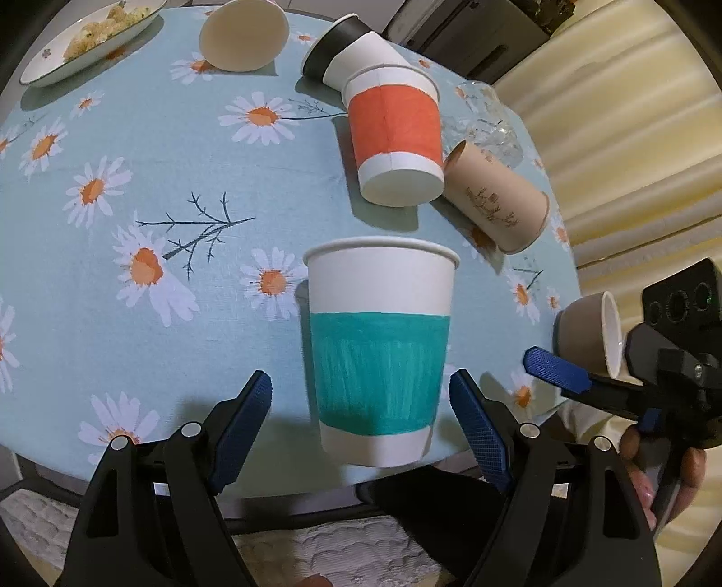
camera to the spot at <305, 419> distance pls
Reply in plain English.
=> Its depth is about 13.9 cm.
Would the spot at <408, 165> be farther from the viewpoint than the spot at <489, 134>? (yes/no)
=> No.
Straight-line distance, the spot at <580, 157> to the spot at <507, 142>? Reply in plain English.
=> Straight line: 83.1 cm.
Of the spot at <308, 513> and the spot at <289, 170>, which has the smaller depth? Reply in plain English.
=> The spot at <289, 170>, I think.
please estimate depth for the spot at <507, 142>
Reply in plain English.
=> 19.3 cm or so.
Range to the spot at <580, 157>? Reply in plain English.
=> Estimated at 63.1 cm.
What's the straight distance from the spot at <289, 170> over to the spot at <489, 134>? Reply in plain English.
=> About 17.1 cm apart.
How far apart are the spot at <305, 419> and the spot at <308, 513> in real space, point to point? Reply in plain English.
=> ~42.9 cm
